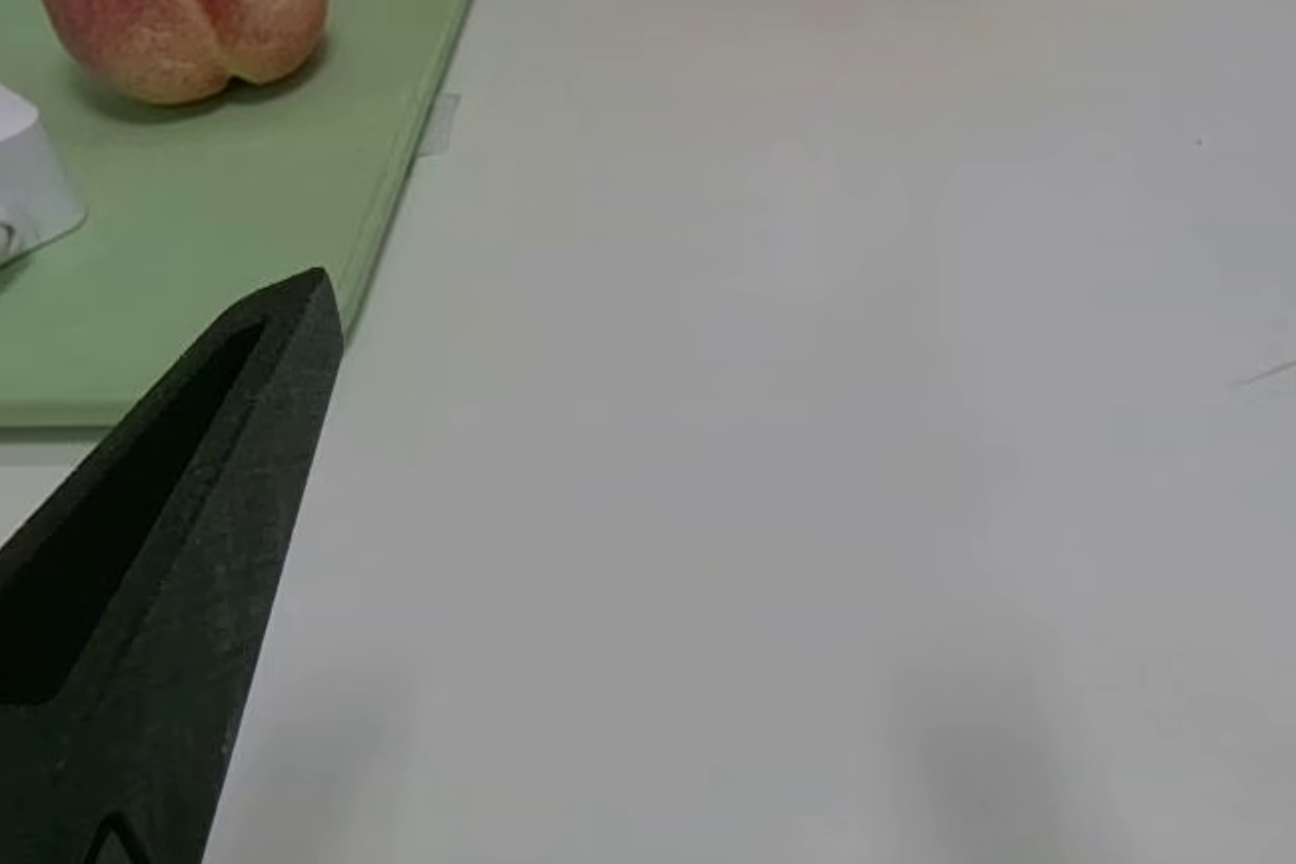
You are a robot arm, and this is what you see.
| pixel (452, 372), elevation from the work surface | 0 mm |
